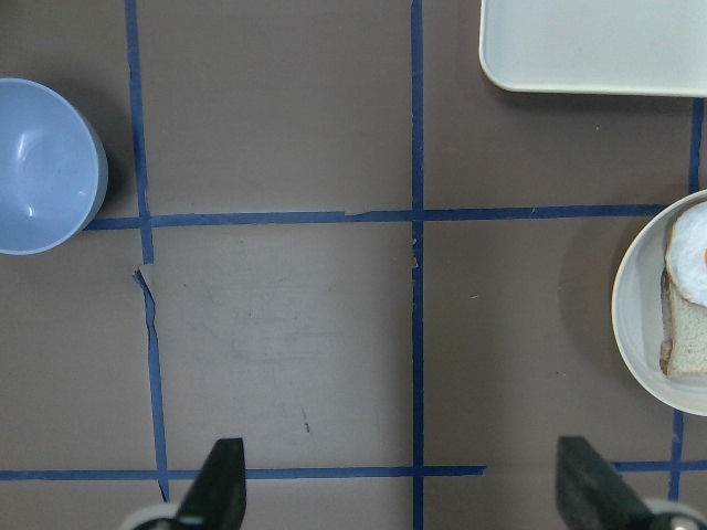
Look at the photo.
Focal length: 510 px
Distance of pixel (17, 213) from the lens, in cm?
Pixel (17, 213) sits about 43.6 centimeters away.
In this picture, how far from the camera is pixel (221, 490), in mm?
Close to 123 millimeters.
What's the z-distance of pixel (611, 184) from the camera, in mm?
Estimated at 444 millimeters.
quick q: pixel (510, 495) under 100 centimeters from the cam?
Yes.
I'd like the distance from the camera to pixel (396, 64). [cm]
The depth is 43.3 centimeters.
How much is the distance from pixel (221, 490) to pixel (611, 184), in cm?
I get 42.8 centimeters.
